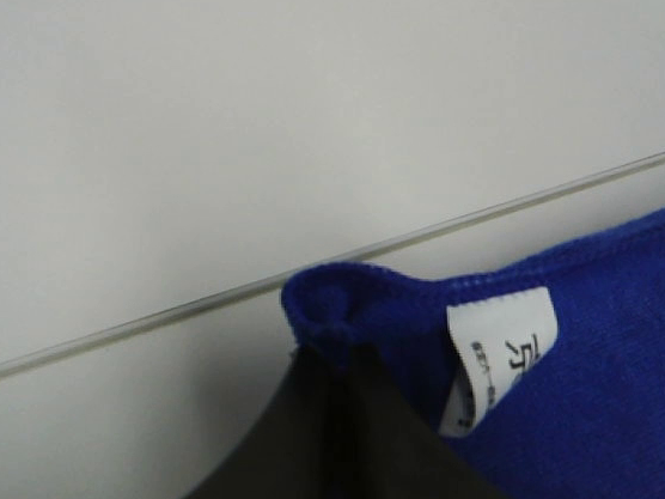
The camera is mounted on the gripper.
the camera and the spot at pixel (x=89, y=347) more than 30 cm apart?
no
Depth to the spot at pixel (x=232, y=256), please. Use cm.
17.1 cm
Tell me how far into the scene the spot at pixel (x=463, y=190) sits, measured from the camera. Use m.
0.188 m
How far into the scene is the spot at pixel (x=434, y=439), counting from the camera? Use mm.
84 mm
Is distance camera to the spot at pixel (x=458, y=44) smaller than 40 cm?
yes
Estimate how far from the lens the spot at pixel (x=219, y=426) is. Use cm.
14.8 cm
